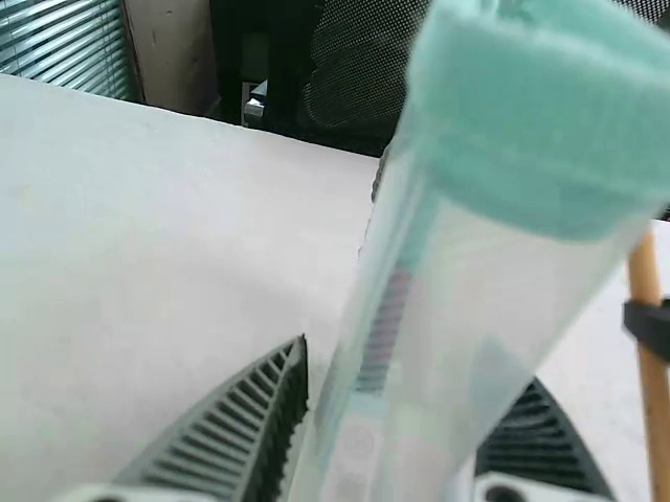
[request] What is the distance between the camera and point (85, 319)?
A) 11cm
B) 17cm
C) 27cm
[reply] C
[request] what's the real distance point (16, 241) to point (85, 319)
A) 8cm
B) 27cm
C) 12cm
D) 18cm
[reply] A
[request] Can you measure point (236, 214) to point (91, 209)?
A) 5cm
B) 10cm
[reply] B
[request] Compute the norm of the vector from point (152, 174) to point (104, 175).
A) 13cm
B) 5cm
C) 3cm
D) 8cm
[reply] C
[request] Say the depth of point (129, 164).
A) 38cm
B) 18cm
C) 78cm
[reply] A
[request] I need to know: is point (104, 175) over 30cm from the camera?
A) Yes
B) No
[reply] A
